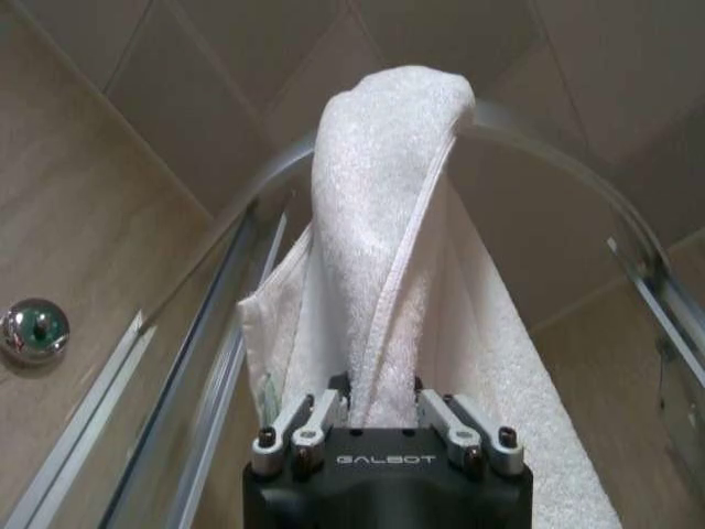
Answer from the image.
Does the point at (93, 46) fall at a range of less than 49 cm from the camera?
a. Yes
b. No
b
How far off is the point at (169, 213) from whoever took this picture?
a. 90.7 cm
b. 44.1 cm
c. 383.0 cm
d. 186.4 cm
a
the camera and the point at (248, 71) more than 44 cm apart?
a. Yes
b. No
a
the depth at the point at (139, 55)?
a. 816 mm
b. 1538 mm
a
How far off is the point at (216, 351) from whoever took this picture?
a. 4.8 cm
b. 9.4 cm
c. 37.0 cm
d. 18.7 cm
c
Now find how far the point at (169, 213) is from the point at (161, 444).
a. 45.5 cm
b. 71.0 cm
b
